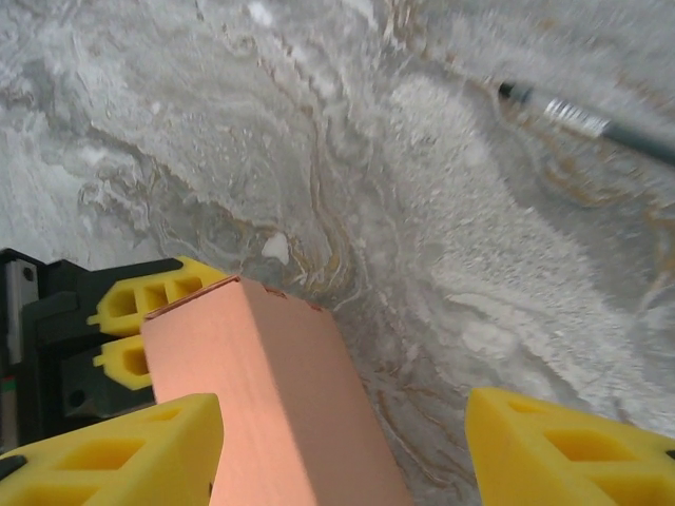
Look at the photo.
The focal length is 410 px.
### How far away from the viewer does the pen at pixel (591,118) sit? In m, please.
0.191

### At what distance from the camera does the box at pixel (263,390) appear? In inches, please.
5.0

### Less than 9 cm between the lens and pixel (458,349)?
no

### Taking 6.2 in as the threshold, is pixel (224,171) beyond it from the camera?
yes

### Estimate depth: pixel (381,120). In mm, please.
241

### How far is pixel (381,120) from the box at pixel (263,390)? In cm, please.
17.3

